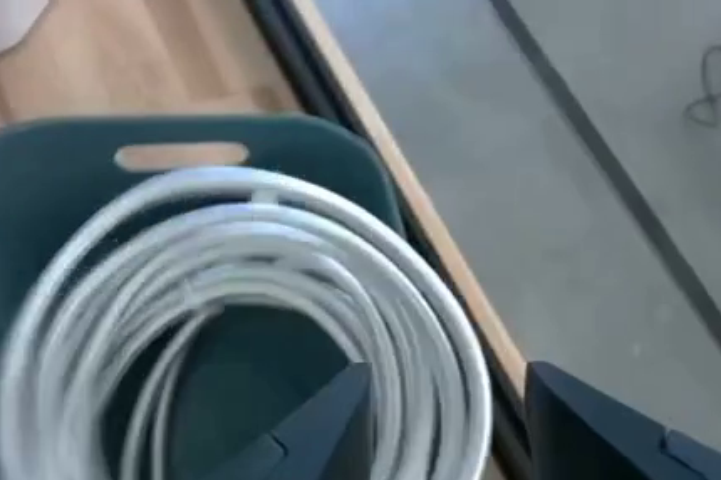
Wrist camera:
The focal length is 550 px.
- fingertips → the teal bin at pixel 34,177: 17 cm
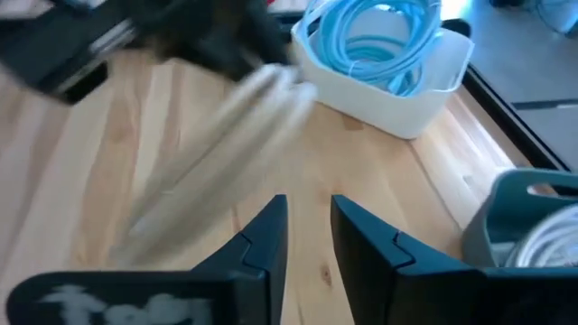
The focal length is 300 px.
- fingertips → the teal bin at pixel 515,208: 24 cm
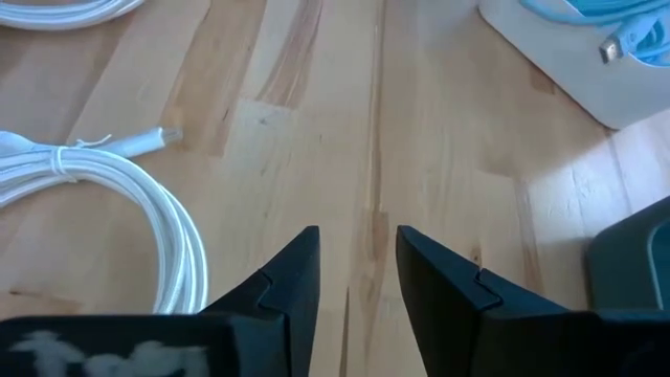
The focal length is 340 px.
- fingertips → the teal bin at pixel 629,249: 19 cm
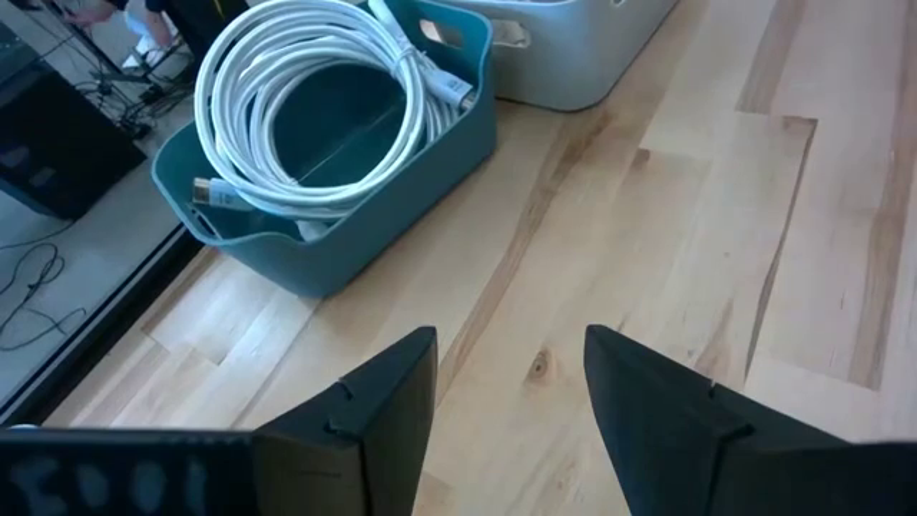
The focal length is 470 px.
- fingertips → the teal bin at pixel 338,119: 30 cm
